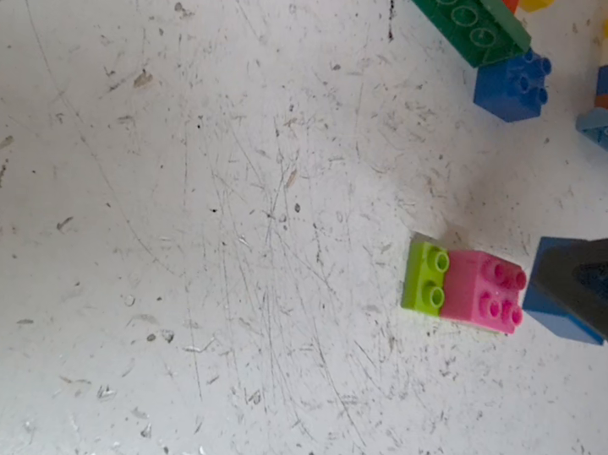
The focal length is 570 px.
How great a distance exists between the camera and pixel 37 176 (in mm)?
184

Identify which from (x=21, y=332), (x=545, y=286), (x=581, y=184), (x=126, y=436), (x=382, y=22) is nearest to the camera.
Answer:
(x=21, y=332)

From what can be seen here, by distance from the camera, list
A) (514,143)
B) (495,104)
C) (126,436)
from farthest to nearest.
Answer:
(514,143) > (495,104) > (126,436)

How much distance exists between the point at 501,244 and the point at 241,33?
186 millimetres

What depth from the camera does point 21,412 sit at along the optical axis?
0.180 meters

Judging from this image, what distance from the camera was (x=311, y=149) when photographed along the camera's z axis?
25.4 cm

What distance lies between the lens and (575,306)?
8.88 inches

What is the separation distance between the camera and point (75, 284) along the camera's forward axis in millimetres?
191

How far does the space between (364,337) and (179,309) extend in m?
0.095

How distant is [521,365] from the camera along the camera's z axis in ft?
1.113

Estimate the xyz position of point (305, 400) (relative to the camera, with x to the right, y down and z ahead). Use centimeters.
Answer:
(-0.1, 7.0, 25.0)

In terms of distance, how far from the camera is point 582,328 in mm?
237

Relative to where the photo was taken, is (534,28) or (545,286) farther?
(534,28)

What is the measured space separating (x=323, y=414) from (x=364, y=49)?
16.0cm

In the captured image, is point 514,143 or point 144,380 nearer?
point 144,380

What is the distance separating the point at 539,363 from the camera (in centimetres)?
34.8

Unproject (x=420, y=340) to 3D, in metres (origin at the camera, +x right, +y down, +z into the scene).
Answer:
(0.055, 0.052, 0.293)

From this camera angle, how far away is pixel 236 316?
230 millimetres

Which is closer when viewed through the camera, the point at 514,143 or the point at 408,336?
the point at 408,336

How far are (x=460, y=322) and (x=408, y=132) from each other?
0.307 ft

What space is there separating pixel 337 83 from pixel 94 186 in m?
0.123

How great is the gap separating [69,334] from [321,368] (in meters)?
0.113

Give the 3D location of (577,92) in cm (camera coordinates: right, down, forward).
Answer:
(16.8, -8.1, 38.0)
